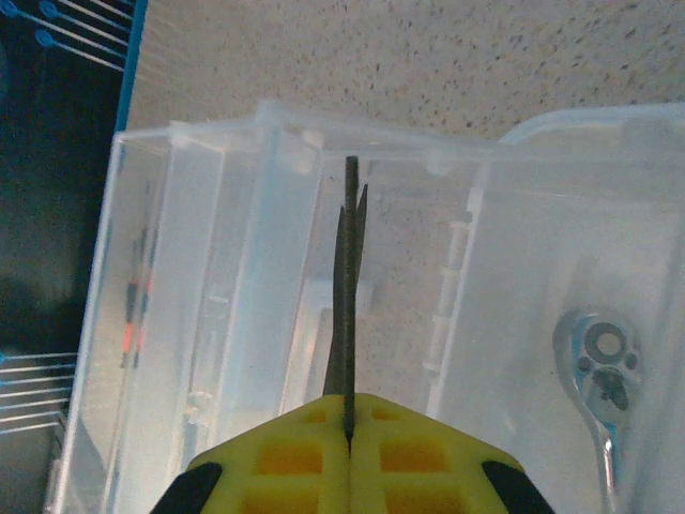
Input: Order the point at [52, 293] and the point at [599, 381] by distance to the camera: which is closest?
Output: point at [599, 381]
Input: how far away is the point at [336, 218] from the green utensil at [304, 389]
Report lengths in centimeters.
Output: Green utensil not found.
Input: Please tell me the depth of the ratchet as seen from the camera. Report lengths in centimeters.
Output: 14.7
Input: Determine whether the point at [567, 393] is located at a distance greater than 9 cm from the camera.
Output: Yes.
